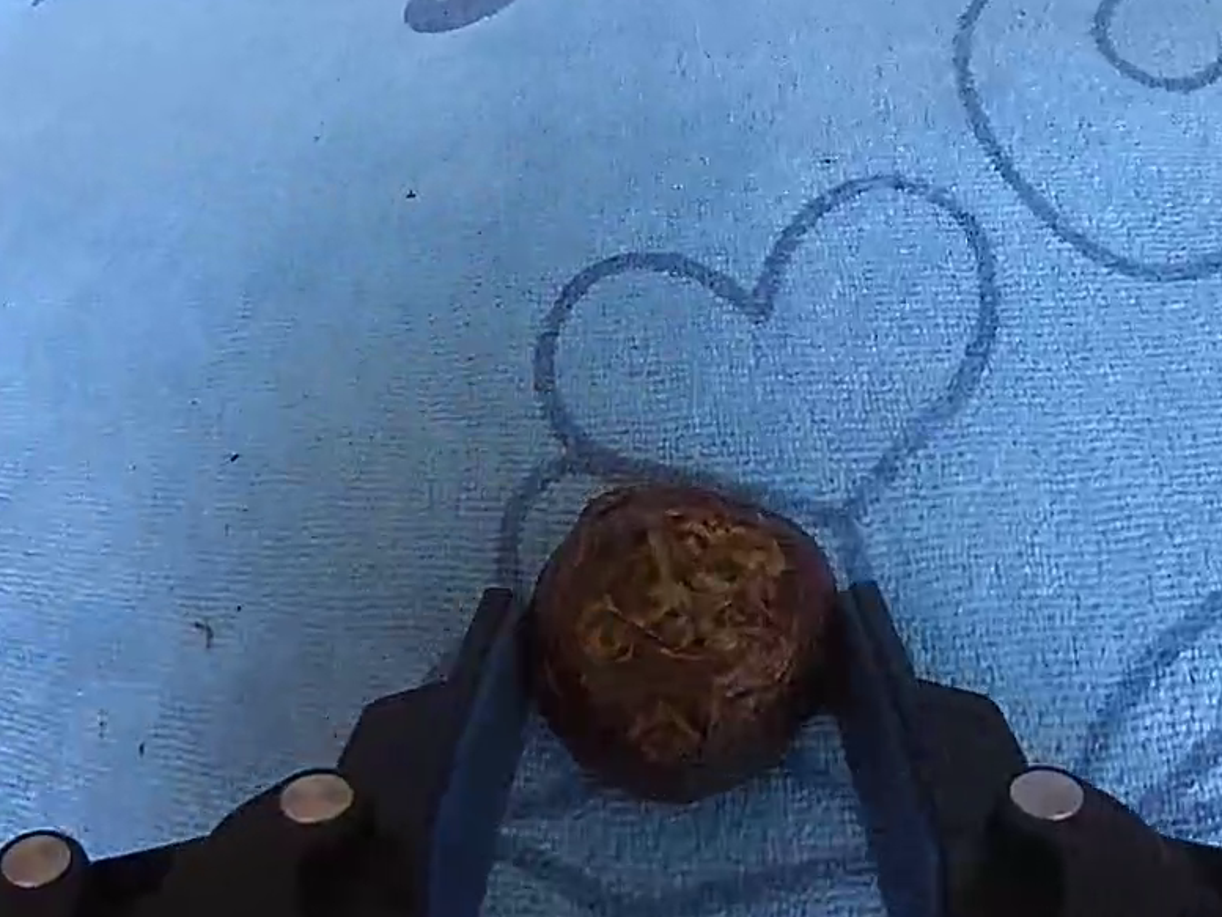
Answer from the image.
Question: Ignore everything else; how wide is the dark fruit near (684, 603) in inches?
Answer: 1.4 inches

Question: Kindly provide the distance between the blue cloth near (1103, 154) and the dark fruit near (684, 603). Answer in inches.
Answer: 4.6 inches

